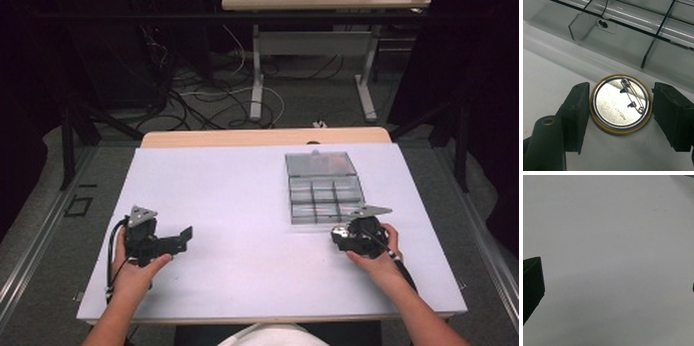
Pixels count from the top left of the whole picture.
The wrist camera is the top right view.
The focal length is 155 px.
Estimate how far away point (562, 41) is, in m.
0.138
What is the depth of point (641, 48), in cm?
9.3
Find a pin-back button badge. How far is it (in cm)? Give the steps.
Pixel: (621, 104)
Endpoints: (591, 104), (652, 104)
Size in pixels = 652 − 591 = 61 px
Real size ≈ 3.8 cm
Distance = focal length × real size / size in pixels = 155 × 3.8 / 61 = 9.7 cm
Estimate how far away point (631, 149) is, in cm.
9.8
